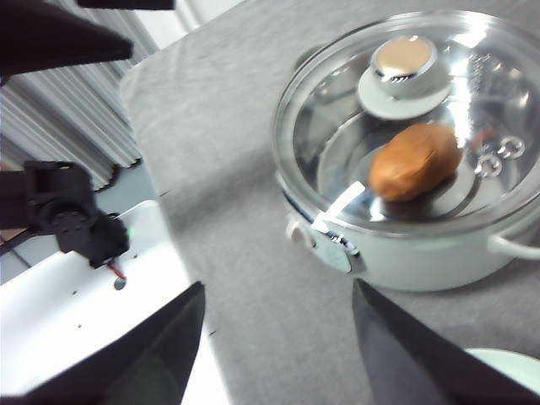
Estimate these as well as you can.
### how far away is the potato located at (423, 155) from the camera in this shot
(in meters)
~0.337 m

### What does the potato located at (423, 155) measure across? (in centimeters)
~5.9 cm

